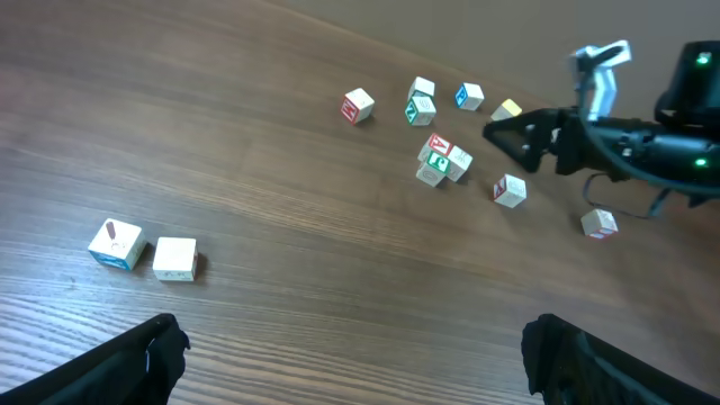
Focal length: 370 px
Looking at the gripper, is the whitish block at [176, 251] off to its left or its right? left
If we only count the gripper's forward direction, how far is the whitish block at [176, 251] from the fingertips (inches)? about 7.5 in
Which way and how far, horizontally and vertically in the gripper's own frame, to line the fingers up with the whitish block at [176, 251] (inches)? left 6.2 in / down 4.0 in
